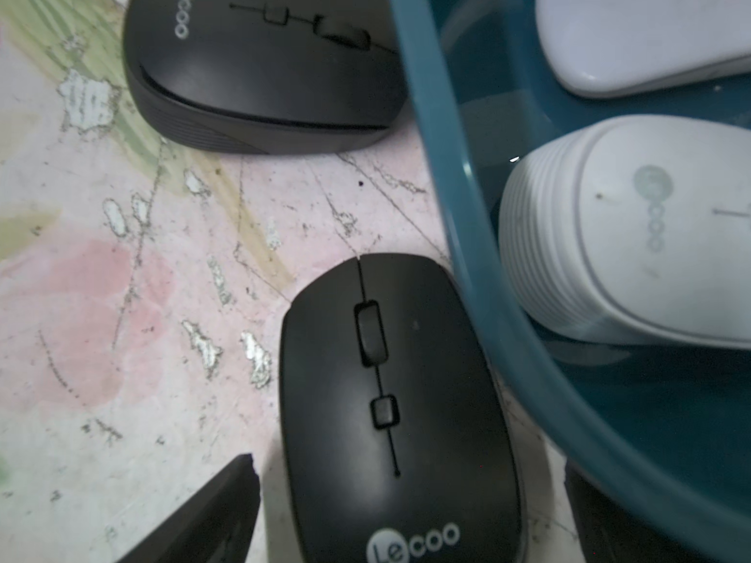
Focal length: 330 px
Q1. The white mouse at pixel [677, 228]: nearer than 5 in to the end effector's fingertips?
A1. Yes

